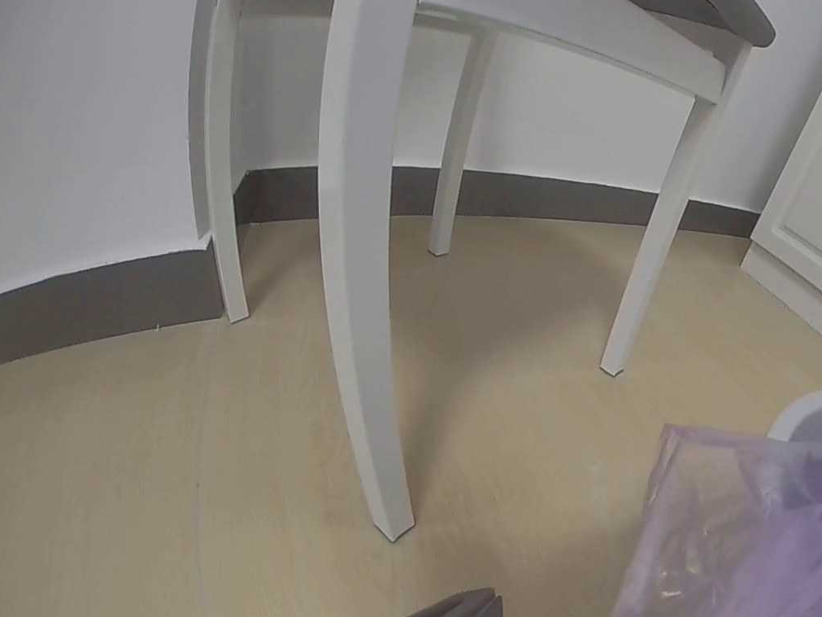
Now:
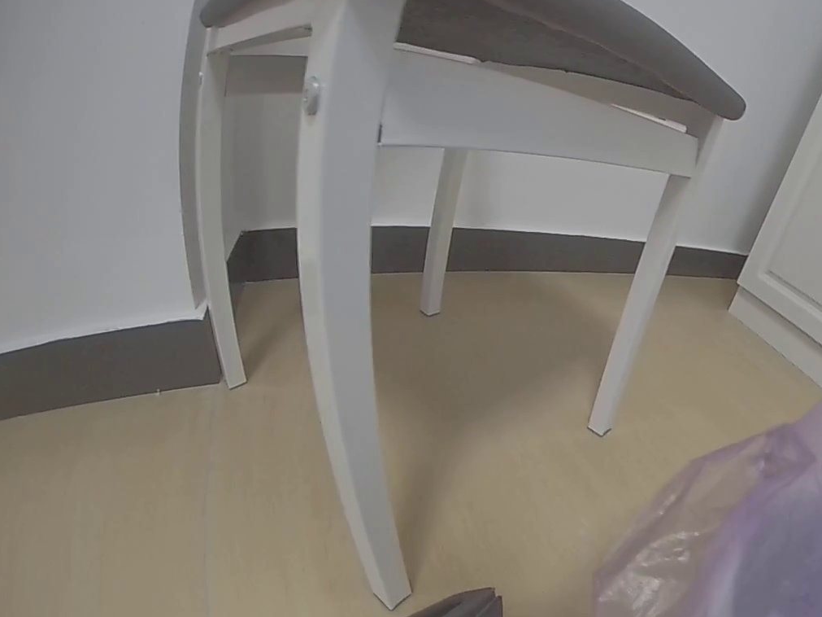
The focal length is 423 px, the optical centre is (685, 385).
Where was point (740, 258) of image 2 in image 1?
[753, 216]
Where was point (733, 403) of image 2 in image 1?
[746, 354]
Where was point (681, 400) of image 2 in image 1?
[694, 348]
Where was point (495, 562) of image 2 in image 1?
[503, 497]
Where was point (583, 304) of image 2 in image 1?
[594, 253]
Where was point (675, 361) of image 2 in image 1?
[687, 311]
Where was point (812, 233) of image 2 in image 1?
out of view
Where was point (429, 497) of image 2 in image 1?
[435, 431]
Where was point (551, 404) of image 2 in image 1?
[562, 344]
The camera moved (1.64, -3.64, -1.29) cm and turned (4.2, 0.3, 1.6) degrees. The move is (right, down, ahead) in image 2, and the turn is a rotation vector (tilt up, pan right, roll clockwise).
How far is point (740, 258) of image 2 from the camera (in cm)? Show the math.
Match in image 1: (753, 216)
Lens distortion: small
Corrected for the turn = (753, 216) rotated by (-4.2, -0.3, -1.6) degrees = (745, 249)
Disparity in y = 249 - 258 = -9 px, too small to triangulate
Depth ≈ 136.1 cm
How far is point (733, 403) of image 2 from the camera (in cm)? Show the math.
Match in image 1: (746, 354)
Lens distortion: small
Corrected for the turn = (746, 354) rotated by (-4.2, -0.3, -1.6) degrees = (743, 383)
Disparity in y = 383 - 403 = -20 px
Pixels from centre = 383 - 385 = -2 px
Depth = (focal length × move down - pixels from centre × move ahead) / disparity = (423 × (-3.64) - (-2) × (-1.29)) / (-20) = (-1539.72 - 2.58) / (-20) = -1542.3 / (-20) = 77.1 cm
